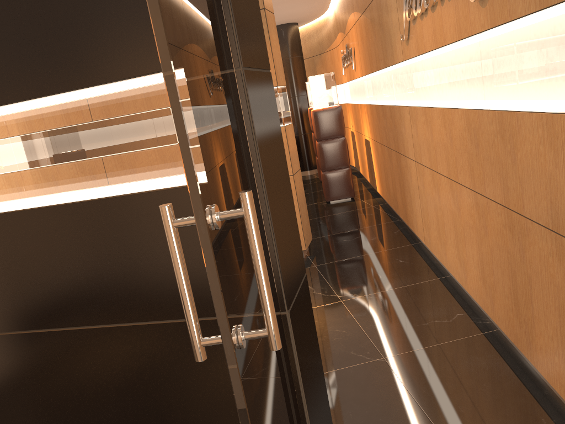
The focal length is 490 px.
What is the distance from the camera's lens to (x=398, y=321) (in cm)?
357

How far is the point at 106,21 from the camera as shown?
1.67m

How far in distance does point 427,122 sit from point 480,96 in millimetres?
1225

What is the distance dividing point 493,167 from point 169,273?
1.86m

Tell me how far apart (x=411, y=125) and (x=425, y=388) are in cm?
254

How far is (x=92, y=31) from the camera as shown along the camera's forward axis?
1689mm

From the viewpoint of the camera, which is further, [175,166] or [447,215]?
[447,215]

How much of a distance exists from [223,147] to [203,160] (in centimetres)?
25

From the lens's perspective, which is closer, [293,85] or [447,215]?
[447,215]

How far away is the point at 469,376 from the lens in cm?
278

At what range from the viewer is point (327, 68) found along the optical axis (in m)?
10.9

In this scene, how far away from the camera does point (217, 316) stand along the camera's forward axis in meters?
0.87

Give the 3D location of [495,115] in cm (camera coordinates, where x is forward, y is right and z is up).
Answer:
(256, 111, 50)

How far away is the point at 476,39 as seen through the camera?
104 inches

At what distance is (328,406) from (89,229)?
1344 millimetres

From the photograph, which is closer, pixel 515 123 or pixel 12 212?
pixel 12 212

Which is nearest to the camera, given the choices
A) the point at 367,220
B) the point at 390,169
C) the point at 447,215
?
the point at 447,215

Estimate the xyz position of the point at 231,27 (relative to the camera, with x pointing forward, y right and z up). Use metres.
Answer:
(1.59, -0.17, 0.60)

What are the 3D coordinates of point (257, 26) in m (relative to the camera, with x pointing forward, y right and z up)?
(1.86, -0.10, 0.71)

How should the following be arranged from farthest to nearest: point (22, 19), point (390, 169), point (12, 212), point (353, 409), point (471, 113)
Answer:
point (390, 169) > point (471, 113) > point (353, 409) > point (12, 212) > point (22, 19)

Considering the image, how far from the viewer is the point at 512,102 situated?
2.34 meters

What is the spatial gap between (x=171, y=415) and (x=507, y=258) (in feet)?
6.34

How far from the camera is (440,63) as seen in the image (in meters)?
3.37
